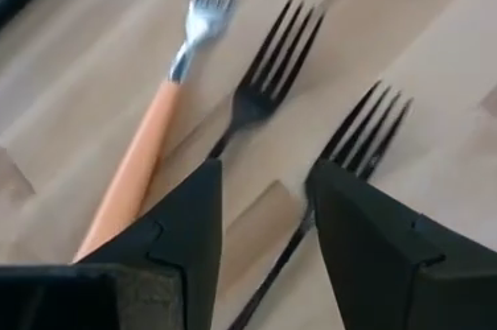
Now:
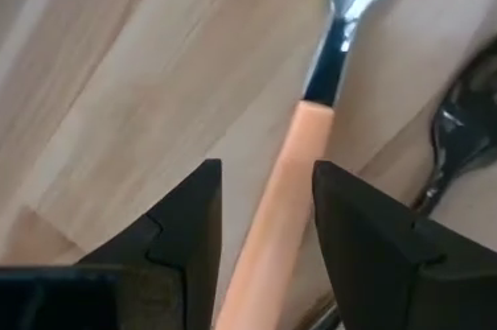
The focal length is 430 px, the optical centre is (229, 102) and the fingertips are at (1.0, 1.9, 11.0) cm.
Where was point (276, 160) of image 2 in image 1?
[146, 113]
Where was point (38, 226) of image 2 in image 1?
[3, 160]
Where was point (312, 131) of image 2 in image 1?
[168, 96]
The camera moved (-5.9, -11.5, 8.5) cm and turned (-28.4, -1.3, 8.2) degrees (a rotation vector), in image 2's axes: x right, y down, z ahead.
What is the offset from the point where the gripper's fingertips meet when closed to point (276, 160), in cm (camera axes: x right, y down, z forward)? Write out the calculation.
Same point in image 1: (146, 113)
Lens distortion: small
With the camera's turn undone = (146, 113) rotated by (28.4, 1.3, -8.2) degrees = (134, -102)
Parallax in y = -102 - 160 = -262 px
Pixels from centre = -102 - 102 = -204 px
Depth = (focal length * move down - pixels from centre * move ahead) / parallax = (430 * (-11.5) - (-204) * 8.5) / (-262) = (-4945 - (-1734)) / (-262) = -3211 / (-262) = 12.3 cm
Right of the camera = (x - centre x) * depth / focal length = (276 - 229) * 12.3 / 430 = 1.3 cm
Down from the camera = (y - centre y) * depth / focal length = (160 - 102) * 12.3 / 430 = 1.7 cm
Offset = (right, down, depth) - fingertips = (1.3, 1.7, 12.3) - (1.0, 1.9, 11.0) = (0.3, -0.2, 1.3) cm
Between the fingers? maybe
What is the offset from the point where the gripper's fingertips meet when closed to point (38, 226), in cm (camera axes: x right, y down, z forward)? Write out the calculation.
Same point in image 1: (3, 160)
Lens distortion: small
With the camera's turn undone = (3, 160) rotated by (28.4, 1.3, -8.2) degrees = (2, -26)
Parallax in y = -26 - 226 = -252 px
Pixels from centre = -26 - 102 = -128 px
Depth = (focal length * move down - pixels from centre * move ahead) / parallax = (430 * (-11.5) - (-128) * 8.5) / (-252) = (-4945 - (-1088)) / (-252) = -3857 / (-252) = 15.3 cm
Right of the camera = (x - centre x) * depth / focal length = (38 - 229) * 15.3 / 430 = -6.8 cm
Down from the camera = (y - centre y) * depth / focal length = (226 - 102) * 15.3 / 430 = 4.4 cm
Offset = (right, down, depth) - fingertips = (-6.8, 4.4, 15.3) - (1.0, 1.9, 11.0) = (-7.8, 2.5, 4.3) cm
Between the fingers? no
